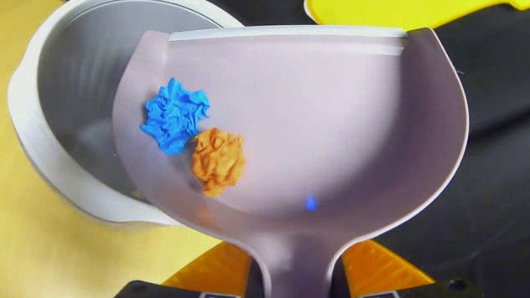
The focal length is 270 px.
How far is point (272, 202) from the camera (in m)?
0.147
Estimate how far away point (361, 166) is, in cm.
15.5
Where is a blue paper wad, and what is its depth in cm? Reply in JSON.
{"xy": [174, 114], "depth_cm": 15.4}
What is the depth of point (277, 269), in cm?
9.8
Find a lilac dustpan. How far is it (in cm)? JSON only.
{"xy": [337, 131], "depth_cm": 16.3}
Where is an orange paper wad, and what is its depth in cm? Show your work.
Pixel: (219, 160)
Endpoints: (191, 161), (246, 163)
Size in the image = √((246 - 191)² + (163 - 161)²) = 55 px
Physical size ≈ 3.2 cm
Distance = focal length · physical size / size in the image = 270 · 3.2 / 55 = 15.7 cm
